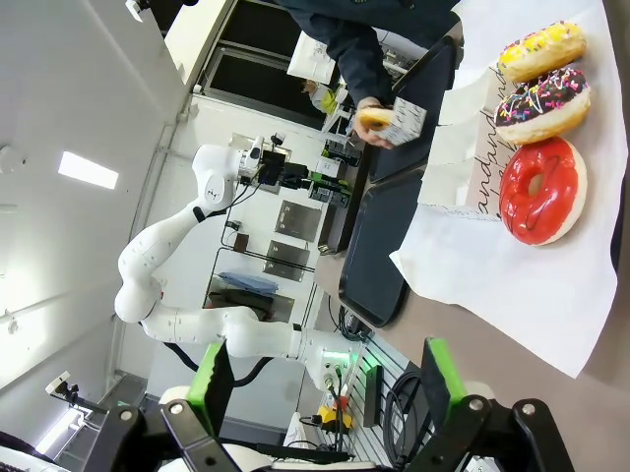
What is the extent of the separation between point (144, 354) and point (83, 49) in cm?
363.4

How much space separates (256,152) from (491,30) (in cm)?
64.3

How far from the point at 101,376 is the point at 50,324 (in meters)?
1.541

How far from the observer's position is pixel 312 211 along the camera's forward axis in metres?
4.691

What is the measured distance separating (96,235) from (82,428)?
226.0 centimetres

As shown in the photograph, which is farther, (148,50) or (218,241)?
(218,241)

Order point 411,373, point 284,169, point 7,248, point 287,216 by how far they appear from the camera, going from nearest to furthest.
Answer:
point 411,373, point 284,169, point 7,248, point 287,216

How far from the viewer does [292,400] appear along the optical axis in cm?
421.6

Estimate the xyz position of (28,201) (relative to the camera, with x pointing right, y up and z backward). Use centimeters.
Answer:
(-217.7, 31.8, -205.9)

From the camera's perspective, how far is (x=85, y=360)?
3.295 metres

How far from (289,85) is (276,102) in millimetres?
304

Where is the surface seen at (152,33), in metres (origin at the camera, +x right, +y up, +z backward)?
(-1.687, 2.158, -2.960)

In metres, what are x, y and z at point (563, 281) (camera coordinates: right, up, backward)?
(0.184, -0.029, -0.219)

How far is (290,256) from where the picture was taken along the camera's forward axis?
4.772 metres

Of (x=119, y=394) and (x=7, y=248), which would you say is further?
(x=119, y=394)

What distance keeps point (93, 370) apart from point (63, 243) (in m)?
1.784

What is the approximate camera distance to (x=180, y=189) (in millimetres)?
4387

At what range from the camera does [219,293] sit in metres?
4.767

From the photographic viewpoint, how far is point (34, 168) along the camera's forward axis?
205.0 centimetres

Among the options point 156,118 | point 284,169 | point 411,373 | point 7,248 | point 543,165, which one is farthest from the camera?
point 156,118

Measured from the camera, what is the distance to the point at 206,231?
14.771ft

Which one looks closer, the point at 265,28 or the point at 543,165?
the point at 543,165

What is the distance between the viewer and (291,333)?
1.058 m
